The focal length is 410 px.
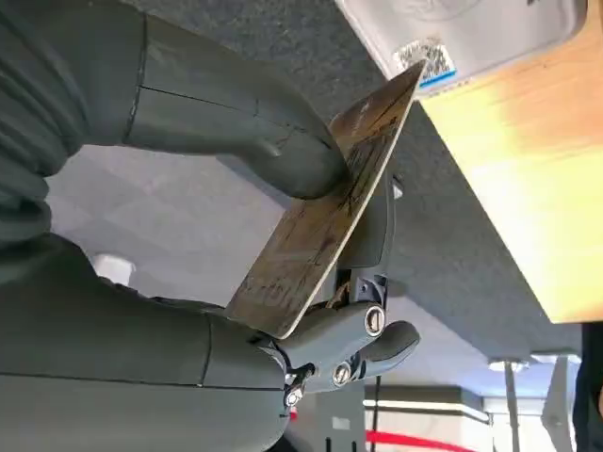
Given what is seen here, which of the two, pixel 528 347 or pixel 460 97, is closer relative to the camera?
pixel 460 97

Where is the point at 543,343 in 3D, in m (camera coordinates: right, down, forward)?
(1.884, 0.915, 3.030)

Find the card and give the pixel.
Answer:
[329,201]

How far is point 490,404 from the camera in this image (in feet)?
17.228

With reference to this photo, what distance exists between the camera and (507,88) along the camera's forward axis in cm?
22.5

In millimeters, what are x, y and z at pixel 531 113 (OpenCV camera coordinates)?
(140, -68, 237)

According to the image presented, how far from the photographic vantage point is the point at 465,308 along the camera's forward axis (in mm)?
2630

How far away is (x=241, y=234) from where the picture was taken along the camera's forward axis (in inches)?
84.81

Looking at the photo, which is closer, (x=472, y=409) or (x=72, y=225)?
(x=72, y=225)

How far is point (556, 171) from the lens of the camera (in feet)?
0.905

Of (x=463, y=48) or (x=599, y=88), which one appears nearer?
(x=463, y=48)

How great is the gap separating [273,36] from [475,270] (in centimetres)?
162.2

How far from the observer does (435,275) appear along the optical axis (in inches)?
88.52

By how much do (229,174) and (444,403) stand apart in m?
4.643

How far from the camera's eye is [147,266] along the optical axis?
282.4 cm

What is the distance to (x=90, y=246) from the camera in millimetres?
2651

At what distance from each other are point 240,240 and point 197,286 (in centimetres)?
99.2

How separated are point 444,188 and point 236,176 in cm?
82.7
